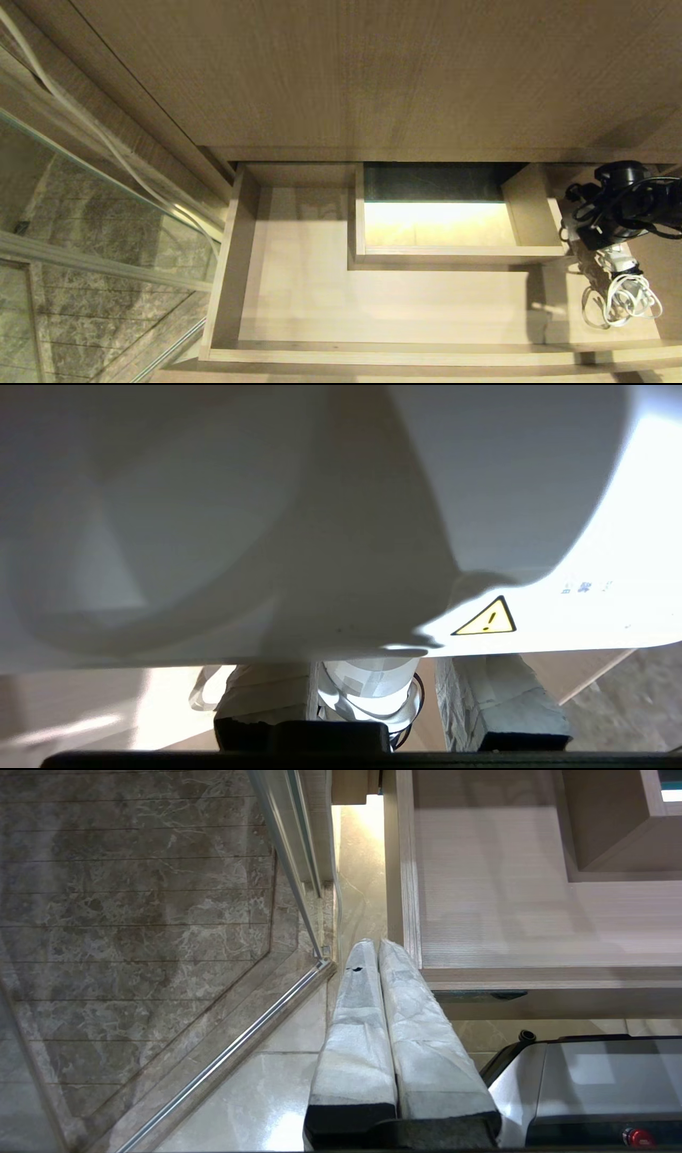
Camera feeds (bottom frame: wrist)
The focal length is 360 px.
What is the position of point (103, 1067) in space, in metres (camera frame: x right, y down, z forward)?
(-0.412, 0.185, 0.606)

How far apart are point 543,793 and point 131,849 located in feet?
2.459

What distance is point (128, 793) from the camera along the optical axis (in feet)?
2.501

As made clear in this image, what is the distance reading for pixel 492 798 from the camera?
475 millimetres

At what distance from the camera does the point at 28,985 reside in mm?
647

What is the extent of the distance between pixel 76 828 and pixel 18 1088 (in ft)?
1.696

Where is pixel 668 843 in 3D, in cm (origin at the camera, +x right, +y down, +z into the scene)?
(36.3, -13.2, 38.7)

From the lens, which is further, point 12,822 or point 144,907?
point 12,822

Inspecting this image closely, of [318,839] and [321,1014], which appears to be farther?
[321,1014]

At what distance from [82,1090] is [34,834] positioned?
541mm

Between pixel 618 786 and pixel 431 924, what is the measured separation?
24.1cm

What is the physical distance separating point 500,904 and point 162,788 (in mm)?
730

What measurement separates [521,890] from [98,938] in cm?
72.7

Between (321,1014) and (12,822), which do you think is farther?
(12,822)

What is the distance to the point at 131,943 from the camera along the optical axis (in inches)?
26.24

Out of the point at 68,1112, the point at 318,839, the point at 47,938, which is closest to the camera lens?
the point at 318,839

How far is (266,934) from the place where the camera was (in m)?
0.674

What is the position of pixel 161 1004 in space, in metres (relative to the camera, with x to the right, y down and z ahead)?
(-0.323, 0.078, 0.631)

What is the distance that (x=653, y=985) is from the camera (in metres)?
0.264

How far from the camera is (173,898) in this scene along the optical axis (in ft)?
2.282

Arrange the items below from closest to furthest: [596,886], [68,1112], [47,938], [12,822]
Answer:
[596,886], [68,1112], [47,938], [12,822]

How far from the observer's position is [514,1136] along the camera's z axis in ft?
1.234

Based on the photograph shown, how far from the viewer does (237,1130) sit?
59.1 cm
